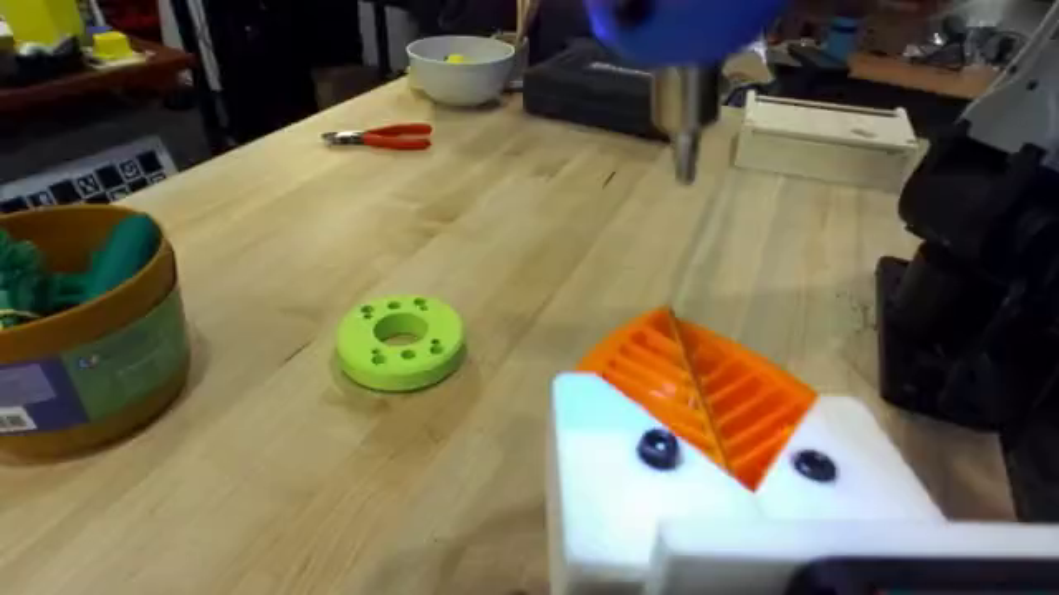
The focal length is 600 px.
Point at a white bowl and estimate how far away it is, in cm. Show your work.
Location: (465, 83)
Endpoints: (411, 71), (508, 71)
Size in pixels = 508 - 411 = 97 px
Actual size ~ 13.5 cm
Distance = focal length * actual size / size in pixels = 600 * 13.5 / 97 = 83.5 cm
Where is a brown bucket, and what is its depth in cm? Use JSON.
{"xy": [93, 361], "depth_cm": 31.9}
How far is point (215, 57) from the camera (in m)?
1.98
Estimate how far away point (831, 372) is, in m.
0.43
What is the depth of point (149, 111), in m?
1.68
